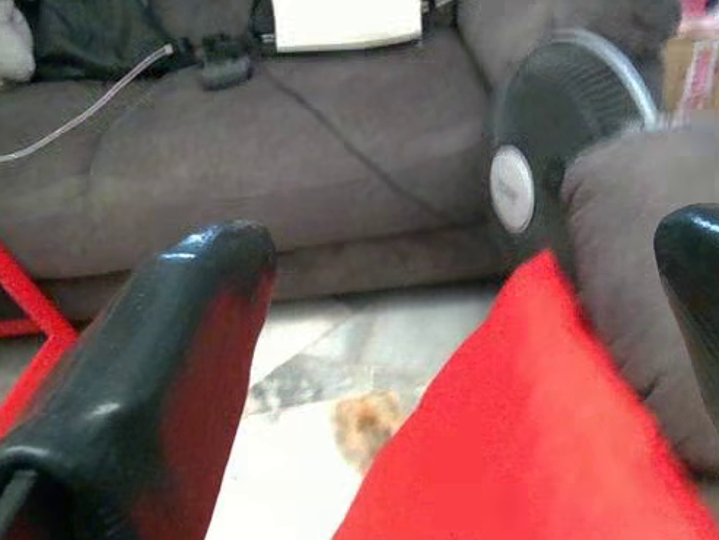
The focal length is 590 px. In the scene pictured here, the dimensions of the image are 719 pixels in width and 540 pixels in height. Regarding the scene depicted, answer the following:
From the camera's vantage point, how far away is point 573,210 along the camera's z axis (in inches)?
18.52

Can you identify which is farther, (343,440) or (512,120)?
(343,440)

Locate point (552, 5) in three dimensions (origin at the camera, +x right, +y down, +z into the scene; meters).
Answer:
(0.280, -0.387, 0.840)

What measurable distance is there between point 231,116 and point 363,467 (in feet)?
1.972

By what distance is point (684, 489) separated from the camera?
1.129 feet

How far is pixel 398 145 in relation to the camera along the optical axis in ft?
2.964

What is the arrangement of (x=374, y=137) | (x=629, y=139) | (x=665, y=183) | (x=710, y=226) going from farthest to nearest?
(x=374, y=137) → (x=629, y=139) → (x=665, y=183) → (x=710, y=226)

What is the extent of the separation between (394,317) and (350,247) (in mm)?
204

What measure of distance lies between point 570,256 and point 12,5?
1.247 m

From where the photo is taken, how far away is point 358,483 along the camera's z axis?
88.6 centimetres

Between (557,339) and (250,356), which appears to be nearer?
(250,356)

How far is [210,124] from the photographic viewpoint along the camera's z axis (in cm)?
96.7

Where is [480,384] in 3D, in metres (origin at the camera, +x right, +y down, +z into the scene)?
(0.093, 0.088, 0.451)

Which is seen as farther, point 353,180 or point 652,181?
point 353,180

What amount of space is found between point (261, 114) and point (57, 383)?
944 mm

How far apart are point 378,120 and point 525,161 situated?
29.2 centimetres

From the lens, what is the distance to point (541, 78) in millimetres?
704

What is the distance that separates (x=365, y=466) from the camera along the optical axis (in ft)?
2.979

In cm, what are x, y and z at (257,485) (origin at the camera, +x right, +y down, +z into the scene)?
(-15.8, 33.1, 91.1)

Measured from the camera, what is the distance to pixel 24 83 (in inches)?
48.66

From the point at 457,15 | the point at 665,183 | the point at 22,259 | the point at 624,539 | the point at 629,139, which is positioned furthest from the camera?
the point at 457,15

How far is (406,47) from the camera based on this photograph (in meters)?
1.093

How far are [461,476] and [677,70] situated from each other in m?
0.947
